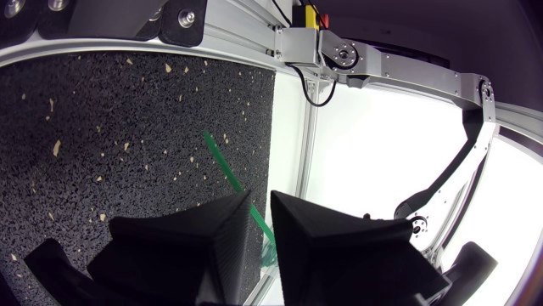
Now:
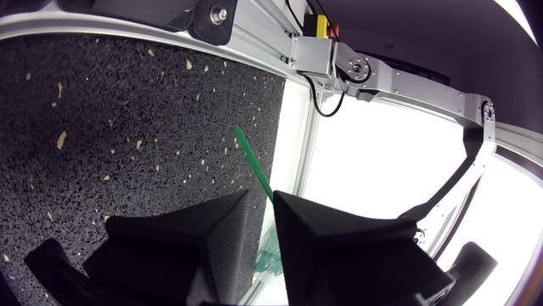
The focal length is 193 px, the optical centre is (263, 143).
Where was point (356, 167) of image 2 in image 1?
[359, 156]
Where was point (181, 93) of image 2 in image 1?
[163, 96]
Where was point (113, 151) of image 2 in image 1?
[103, 154]
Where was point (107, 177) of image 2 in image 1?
[99, 178]
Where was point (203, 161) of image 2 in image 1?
[192, 159]
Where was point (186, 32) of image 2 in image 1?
[157, 39]
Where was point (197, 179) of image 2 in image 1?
[187, 176]
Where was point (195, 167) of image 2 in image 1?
[184, 165]
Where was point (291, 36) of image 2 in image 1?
[275, 28]
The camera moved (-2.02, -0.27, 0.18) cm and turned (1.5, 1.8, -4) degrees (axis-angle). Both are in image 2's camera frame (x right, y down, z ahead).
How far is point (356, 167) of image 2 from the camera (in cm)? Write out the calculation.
Match in image 1: (359, 156)
Lens distortion: too large to triangulate
Estimated depth ≈ 67.4 cm
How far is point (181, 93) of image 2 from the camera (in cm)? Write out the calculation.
Match in image 1: (163, 96)
Lens distortion: too large to triangulate
Estimated depth ≈ 13.6 cm
